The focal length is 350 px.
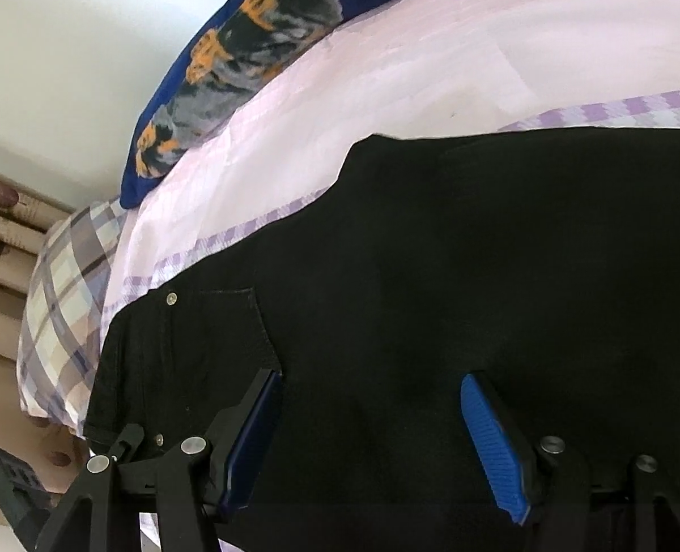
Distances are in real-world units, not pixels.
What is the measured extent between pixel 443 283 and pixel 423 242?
21 mm

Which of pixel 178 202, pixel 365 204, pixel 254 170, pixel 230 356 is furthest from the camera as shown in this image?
pixel 178 202

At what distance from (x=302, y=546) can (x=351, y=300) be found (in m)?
0.125

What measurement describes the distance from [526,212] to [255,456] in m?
0.129

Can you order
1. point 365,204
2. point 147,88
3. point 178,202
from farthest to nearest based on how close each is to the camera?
point 147,88 > point 178,202 > point 365,204

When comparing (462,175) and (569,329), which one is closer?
(569,329)

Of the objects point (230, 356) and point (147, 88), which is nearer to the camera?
point (230, 356)

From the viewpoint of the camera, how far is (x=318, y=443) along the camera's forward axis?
0.151m

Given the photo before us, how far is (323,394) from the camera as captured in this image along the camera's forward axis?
158 mm

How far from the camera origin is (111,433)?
0.228m

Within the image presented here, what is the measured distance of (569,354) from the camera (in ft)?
0.336

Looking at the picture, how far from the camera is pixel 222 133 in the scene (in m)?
0.391

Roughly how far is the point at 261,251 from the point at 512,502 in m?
0.191

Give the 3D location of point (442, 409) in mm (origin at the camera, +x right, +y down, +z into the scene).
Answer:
(39, 52, 125)

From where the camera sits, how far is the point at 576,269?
10.9cm

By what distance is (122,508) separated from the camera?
0.056 m

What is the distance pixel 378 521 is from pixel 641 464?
107 mm

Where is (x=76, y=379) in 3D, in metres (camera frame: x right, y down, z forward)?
(-0.486, 0.180, 0.484)

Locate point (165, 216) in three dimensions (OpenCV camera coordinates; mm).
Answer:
(-233, -79, 421)

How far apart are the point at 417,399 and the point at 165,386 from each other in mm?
195

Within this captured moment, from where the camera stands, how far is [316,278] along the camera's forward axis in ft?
0.589

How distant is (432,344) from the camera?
0.442 feet

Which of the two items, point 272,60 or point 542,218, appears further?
point 272,60
